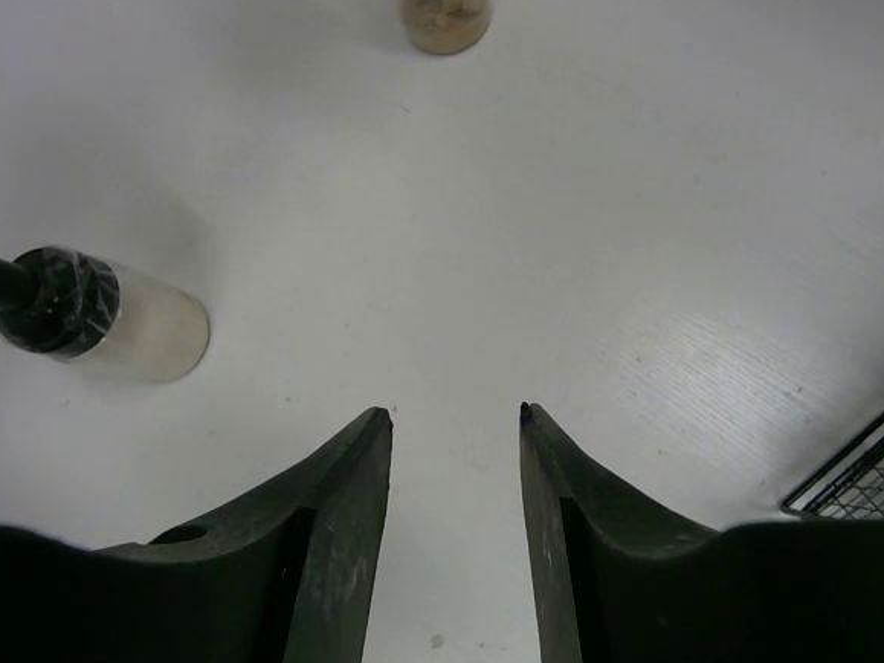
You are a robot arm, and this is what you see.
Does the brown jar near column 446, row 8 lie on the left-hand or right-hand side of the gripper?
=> Left
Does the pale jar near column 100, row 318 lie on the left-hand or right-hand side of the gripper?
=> Left
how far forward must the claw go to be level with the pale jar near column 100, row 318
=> 0.131 m
